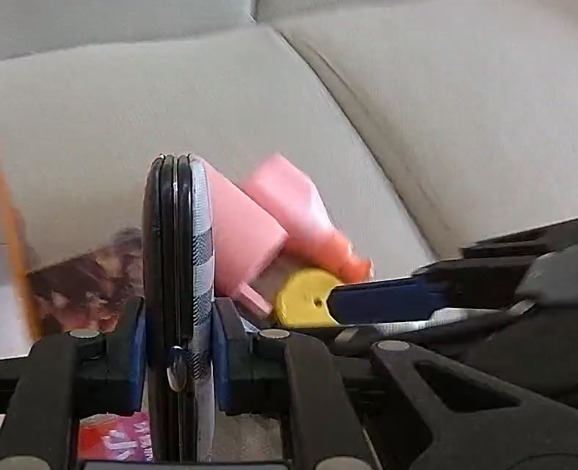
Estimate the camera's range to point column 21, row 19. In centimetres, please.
roughly 36.9 centimetres
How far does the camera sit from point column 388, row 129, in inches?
roughly 17.2 inches
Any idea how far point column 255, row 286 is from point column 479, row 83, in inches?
roughly 12.3 inches
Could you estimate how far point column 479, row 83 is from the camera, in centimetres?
roughly 48.9 centimetres
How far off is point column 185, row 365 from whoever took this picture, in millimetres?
roughly 116 millimetres
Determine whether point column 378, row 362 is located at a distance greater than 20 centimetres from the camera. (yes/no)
no
